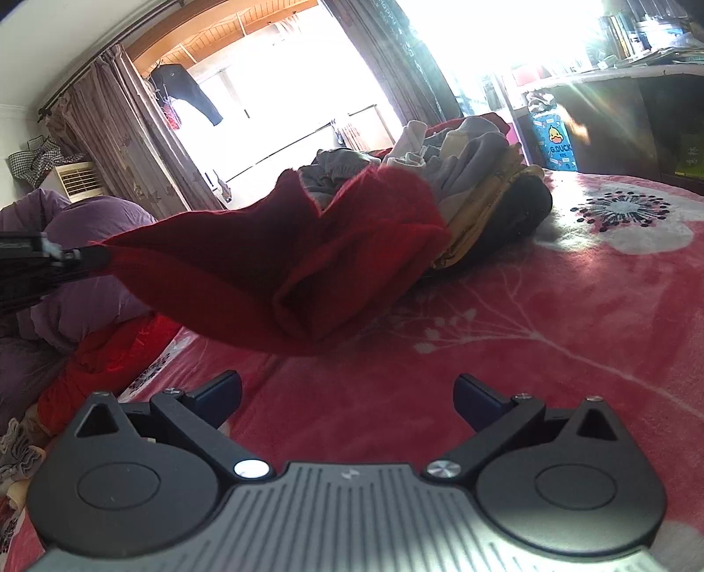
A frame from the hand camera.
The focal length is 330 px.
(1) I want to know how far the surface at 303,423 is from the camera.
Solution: 24.5 cm.
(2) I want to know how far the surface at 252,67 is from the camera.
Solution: 269.9 cm.
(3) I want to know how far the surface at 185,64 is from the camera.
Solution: 232.6 cm.
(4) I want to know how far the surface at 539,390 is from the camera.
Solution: 16.5 cm.
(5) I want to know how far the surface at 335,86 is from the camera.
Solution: 284.0 cm.
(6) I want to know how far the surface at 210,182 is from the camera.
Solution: 206.3 cm.
